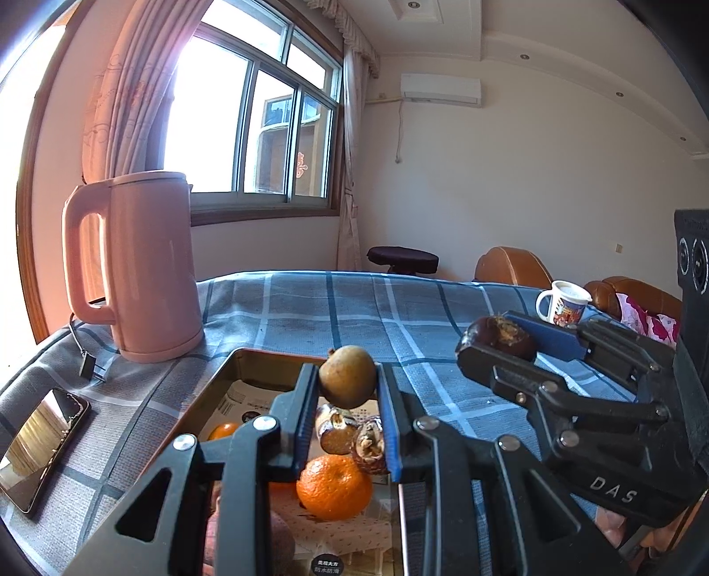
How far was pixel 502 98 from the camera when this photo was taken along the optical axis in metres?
1.706

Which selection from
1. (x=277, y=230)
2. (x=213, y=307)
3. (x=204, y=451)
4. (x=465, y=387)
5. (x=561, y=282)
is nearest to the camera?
(x=204, y=451)

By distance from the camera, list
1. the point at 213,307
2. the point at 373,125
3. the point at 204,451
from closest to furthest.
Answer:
the point at 204,451 → the point at 213,307 → the point at 373,125

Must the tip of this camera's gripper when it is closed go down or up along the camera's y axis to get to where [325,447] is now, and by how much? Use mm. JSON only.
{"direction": "down", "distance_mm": 72}

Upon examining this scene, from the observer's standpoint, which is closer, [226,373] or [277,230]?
[226,373]

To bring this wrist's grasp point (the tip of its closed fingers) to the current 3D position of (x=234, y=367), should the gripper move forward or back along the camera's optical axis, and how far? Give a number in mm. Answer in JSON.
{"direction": "forward", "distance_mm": 111}

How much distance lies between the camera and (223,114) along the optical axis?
1065mm

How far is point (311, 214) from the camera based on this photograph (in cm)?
195.7

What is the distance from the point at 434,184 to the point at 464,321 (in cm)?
223.4

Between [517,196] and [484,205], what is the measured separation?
0.360m

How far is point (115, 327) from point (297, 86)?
1.988m

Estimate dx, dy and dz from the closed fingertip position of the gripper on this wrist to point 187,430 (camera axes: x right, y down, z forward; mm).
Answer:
(-114, 57, 24)

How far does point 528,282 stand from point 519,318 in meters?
1.372

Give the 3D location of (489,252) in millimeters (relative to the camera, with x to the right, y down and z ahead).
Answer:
(1004, -355, 1691)

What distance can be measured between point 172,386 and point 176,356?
7.2cm

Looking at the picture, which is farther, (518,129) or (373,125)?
(373,125)

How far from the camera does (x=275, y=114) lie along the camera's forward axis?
1.434 meters

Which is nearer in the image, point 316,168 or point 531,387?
point 531,387

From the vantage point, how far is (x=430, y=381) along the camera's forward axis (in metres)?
0.293

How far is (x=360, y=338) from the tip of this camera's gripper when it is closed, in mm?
250

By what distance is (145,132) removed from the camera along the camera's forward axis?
1.894ft

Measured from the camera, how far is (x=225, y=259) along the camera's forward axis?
1.266 metres

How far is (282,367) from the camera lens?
0.817 feet

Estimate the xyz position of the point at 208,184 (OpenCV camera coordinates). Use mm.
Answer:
(-702, -599, 1149)

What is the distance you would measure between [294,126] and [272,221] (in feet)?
2.431

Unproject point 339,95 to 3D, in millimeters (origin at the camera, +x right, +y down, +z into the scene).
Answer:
(-64, -1882, 1932)

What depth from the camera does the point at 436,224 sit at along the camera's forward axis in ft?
7.806
